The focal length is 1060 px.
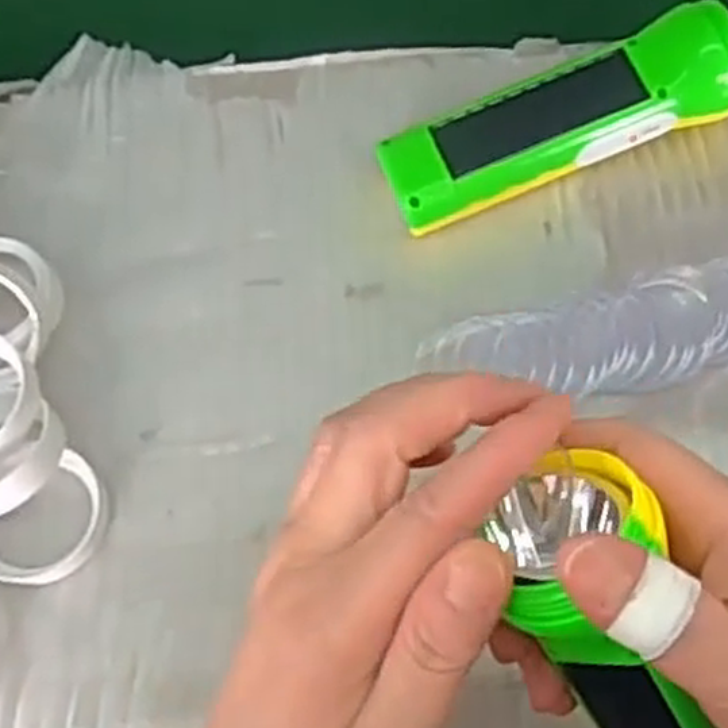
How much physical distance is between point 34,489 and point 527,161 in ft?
0.76

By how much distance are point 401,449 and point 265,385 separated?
6.81 inches

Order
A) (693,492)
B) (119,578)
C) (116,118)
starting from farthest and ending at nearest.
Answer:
1. (116,118)
2. (119,578)
3. (693,492)

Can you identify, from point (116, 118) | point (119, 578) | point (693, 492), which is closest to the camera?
point (693, 492)

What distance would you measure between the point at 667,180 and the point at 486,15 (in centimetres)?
19.4

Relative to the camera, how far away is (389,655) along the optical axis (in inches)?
10.44

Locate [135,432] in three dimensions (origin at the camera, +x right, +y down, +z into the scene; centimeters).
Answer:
(-9.0, 2.7, 44.5)

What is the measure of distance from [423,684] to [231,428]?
20.0 cm

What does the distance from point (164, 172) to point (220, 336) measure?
0.08 meters

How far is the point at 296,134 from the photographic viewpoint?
47.9 centimetres

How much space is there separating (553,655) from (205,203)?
0.26 metres

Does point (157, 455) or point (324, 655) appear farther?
point (157, 455)

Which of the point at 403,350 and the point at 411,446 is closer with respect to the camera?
the point at 411,446

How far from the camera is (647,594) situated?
0.814 ft

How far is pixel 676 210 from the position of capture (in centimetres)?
44.8

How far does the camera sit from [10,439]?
42.5cm

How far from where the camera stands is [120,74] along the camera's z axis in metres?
0.49

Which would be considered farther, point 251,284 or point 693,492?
point 251,284

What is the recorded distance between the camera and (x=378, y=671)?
0.870ft

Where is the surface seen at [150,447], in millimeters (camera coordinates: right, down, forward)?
(-84, 33, 443)

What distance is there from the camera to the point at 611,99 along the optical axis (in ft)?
1.42

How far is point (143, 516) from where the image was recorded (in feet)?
1.43

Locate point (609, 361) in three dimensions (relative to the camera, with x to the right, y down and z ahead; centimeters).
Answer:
(10.1, -0.1, 42.4)
